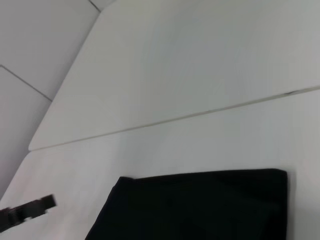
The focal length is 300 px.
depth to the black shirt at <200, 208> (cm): 34
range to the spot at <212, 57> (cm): 50
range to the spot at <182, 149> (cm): 42
